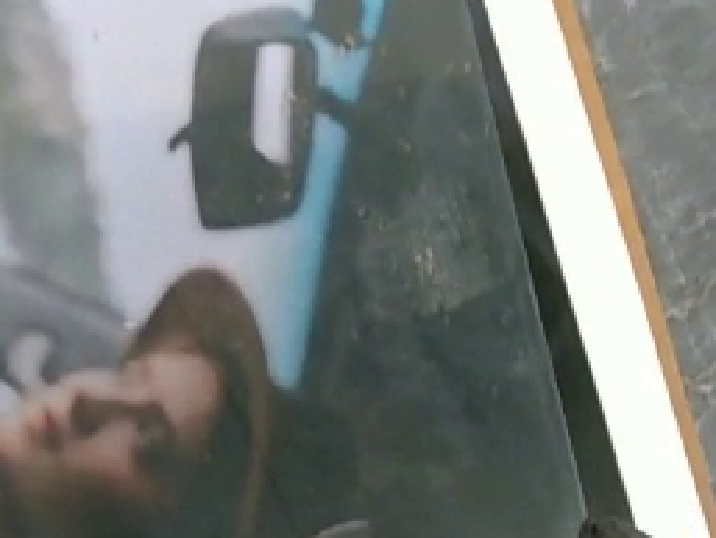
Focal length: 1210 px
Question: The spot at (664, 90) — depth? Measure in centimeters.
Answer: 32.5 cm

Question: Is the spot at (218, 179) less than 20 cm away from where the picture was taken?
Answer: No

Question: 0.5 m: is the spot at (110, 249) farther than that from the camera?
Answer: No

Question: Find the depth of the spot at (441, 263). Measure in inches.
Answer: 11.6 in

